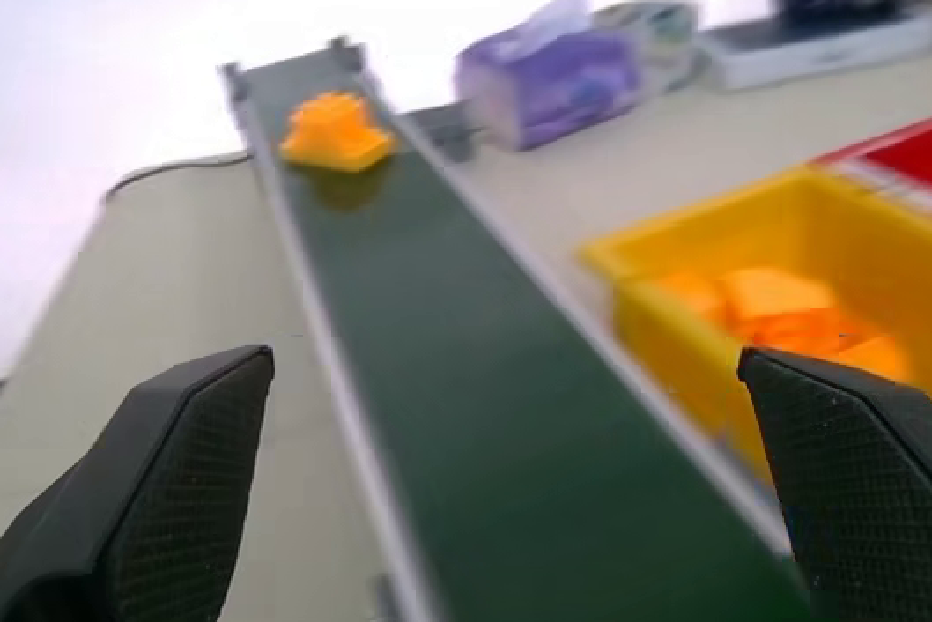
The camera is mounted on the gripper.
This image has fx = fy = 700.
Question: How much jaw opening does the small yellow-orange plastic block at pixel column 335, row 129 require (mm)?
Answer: 64

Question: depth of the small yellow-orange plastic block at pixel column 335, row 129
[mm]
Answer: 395

